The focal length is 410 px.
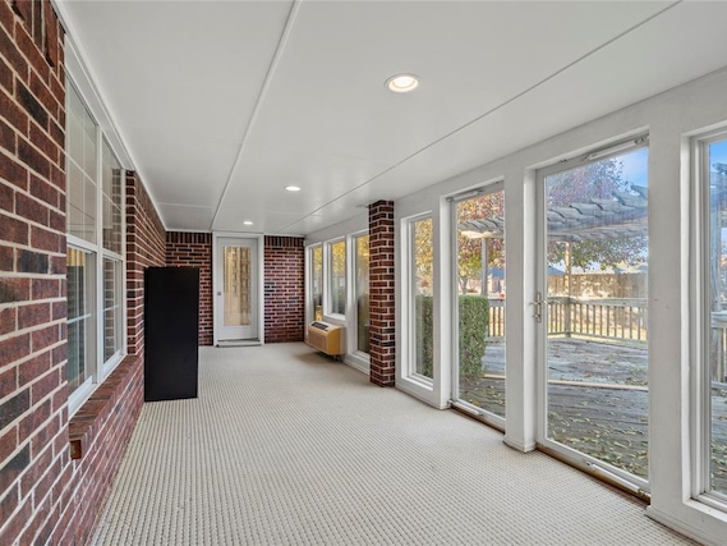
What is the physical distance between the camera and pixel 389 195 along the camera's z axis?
4386mm

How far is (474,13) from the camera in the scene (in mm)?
1438

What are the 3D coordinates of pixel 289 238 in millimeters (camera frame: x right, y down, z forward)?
(-1467, -678, 8096)

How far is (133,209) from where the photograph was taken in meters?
3.28

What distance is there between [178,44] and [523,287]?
2.52 m

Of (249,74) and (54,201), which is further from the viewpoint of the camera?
(249,74)

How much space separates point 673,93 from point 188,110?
2.43m

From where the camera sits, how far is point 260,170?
132 inches

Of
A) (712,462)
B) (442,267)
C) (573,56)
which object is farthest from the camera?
(442,267)

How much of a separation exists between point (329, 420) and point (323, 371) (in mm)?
1943

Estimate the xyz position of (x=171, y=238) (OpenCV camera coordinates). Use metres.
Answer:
(-3.44, -0.62, 7.29)

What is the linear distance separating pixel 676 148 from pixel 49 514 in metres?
2.99

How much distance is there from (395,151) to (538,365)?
1.81 m

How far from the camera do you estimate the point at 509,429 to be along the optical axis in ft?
10.1

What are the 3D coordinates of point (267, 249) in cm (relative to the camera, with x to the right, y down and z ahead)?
(-184, -44, 785)

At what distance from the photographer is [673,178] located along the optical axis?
2.08 metres

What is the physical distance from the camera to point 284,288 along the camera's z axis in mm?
7984

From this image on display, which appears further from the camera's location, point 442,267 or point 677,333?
point 442,267

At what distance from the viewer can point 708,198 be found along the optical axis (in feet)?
6.78

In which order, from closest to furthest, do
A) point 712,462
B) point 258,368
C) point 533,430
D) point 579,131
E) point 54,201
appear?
point 54,201 → point 712,462 → point 579,131 → point 533,430 → point 258,368

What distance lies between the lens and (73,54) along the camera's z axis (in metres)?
1.60

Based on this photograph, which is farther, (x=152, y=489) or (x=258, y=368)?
(x=258, y=368)

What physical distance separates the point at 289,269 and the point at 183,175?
182 inches
